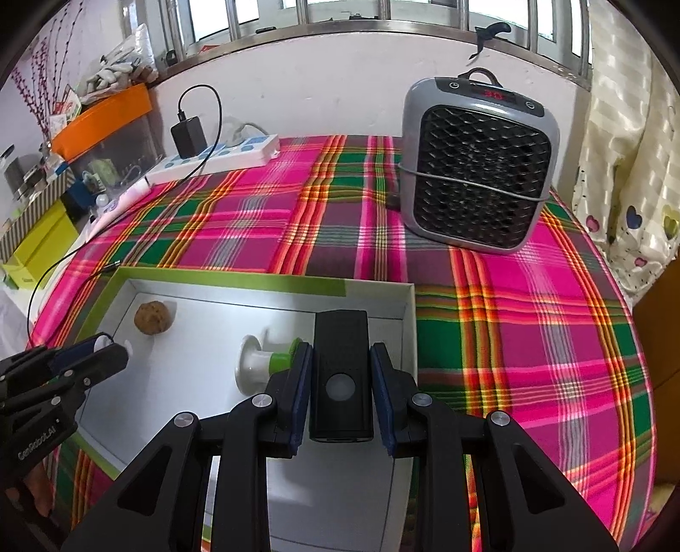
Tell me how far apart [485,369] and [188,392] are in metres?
0.19

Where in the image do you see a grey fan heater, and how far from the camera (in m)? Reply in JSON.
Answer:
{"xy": [476, 166], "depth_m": 0.142}

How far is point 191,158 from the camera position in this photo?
0.35 meters

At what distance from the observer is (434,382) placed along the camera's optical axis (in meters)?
0.13

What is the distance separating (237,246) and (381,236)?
0.13 meters

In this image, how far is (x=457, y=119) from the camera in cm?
12.5

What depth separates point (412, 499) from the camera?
0.09 meters

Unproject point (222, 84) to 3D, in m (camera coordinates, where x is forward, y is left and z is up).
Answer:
(0.366, 0.228, 0.395)

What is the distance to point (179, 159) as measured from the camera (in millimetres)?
360

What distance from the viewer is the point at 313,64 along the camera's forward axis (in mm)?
334

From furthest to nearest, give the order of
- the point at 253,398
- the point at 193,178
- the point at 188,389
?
the point at 193,178 → the point at 188,389 → the point at 253,398

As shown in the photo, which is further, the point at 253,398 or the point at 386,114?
the point at 386,114

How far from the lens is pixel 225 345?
157 millimetres

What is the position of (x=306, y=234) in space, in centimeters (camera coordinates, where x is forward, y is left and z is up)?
(22.5, 2.8, 4.4)

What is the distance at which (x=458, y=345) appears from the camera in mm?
148

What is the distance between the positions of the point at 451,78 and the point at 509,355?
185 millimetres

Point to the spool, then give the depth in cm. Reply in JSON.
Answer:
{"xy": [266, 361], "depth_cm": 13.2}

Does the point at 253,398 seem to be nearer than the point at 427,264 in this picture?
Yes

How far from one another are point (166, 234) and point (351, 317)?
0.813 ft
